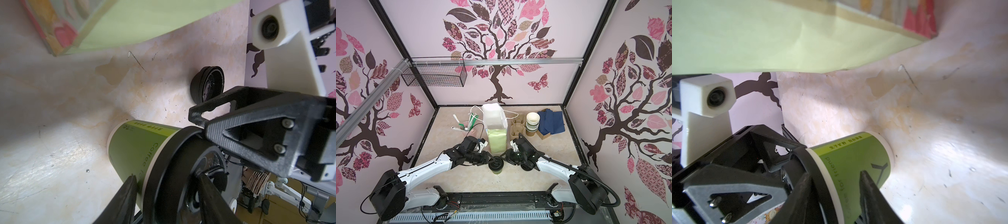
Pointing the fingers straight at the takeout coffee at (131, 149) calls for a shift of 1.2 inches left and 0.1 inches up.
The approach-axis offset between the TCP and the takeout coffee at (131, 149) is 1.2 inches.
